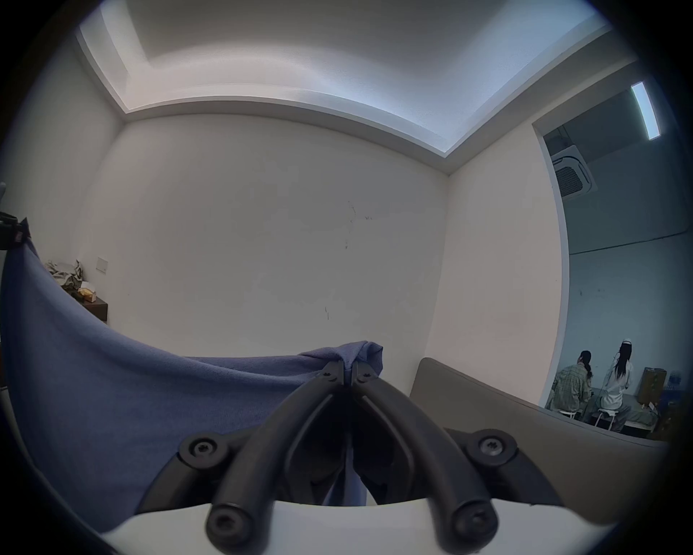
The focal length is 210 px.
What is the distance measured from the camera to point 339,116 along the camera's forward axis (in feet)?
3.588

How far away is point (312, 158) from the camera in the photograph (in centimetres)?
117.9

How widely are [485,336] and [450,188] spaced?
1129mm

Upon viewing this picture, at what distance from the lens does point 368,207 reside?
1.233 m

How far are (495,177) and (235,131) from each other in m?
1.720

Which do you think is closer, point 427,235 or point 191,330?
point 191,330

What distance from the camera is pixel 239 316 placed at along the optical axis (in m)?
1.027

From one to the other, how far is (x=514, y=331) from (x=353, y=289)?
2.808ft

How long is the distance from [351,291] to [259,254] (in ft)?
1.833

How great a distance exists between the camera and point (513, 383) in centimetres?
56.2

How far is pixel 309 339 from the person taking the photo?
3.615 ft

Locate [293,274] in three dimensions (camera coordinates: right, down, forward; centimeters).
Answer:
(-29.1, -1.8, 110.9)

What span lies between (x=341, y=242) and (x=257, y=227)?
1.621ft

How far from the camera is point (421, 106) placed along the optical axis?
3.798 feet

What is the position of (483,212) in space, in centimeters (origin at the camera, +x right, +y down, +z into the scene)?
(79.8, -38.1, 98.7)

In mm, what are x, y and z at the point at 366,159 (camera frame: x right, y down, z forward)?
(138, -811, 1261)

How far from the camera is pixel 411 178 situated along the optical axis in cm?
132.7

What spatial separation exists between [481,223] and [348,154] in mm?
956

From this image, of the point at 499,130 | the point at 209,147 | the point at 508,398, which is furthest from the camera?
the point at 209,147

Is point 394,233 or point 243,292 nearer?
point 243,292

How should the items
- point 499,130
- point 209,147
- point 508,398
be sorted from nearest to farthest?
1. point 508,398
2. point 499,130
3. point 209,147

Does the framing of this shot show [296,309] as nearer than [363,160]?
Yes

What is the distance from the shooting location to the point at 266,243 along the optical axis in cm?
108.8
